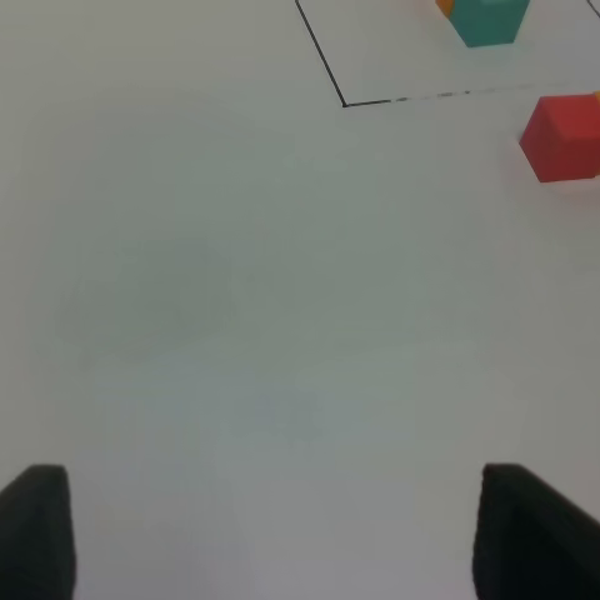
To be in line with the red block at (570, 138), the fingertips should slide 188 millimetres right.
